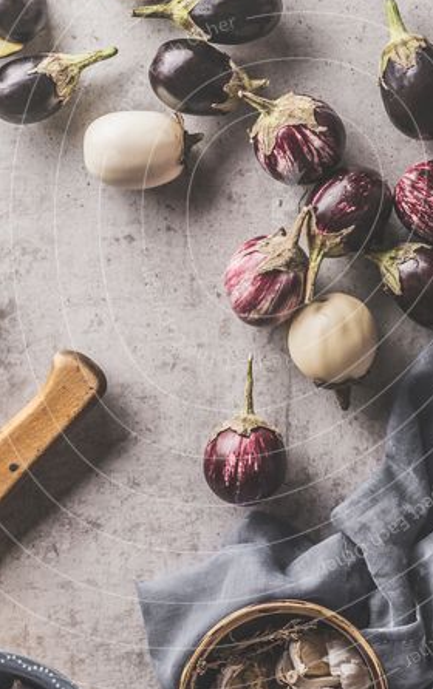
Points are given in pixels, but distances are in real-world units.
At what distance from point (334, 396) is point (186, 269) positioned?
0.54ft

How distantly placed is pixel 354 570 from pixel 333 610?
4cm

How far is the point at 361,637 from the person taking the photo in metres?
0.87

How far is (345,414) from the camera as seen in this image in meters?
0.96

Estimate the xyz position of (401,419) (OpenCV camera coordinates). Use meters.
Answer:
(0.15, 0.06, 0.93)

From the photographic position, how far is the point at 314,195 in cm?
91

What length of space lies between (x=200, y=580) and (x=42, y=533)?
0.14 meters

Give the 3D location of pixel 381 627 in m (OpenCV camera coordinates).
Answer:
(0.13, 0.22, 0.91)

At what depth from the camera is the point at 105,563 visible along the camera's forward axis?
3.25 feet

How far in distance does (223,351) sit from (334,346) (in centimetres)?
12

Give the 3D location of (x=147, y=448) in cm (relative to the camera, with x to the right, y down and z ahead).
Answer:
(-6, 9, 98)

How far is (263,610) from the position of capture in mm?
881

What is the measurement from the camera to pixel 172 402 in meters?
0.98

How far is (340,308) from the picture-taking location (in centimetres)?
90

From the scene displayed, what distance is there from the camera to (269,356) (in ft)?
3.15

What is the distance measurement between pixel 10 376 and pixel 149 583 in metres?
0.21

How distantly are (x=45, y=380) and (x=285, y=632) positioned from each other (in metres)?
0.29

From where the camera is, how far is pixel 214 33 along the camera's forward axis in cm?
91
